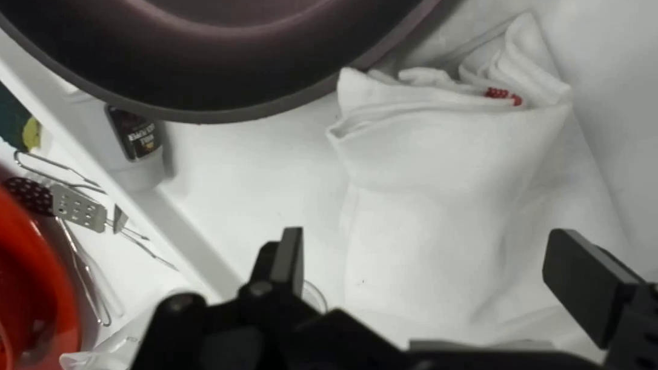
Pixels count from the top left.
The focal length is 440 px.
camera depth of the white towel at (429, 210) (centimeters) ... 21
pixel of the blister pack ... Can't see any blister pack
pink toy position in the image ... No pink toy visible
